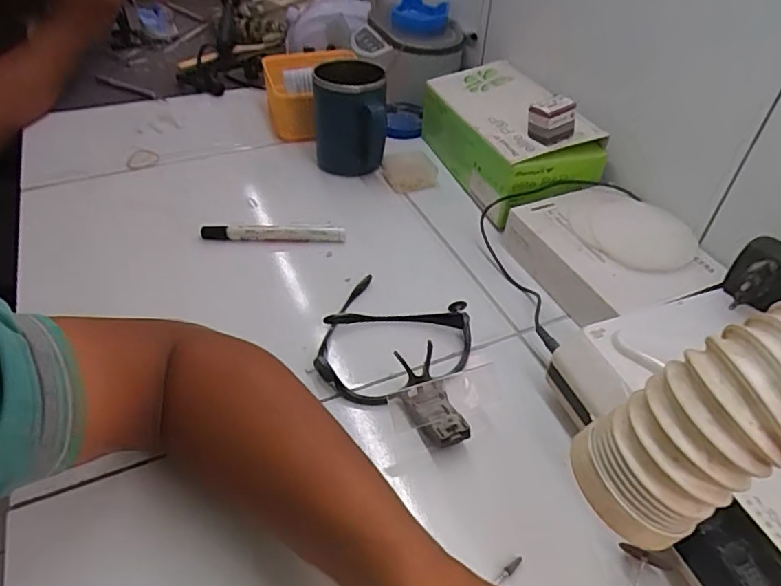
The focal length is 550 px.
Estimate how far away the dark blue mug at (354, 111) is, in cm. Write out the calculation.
Edge pixels: (349, 59), (349, 176)
Actual size ~ 13.7 cm
Apparent size = 176 - 59 = 117 px
Distance from the camera = focal length * actual size / apparent size = 550 * 13.7 / 117 = 64.4 cm
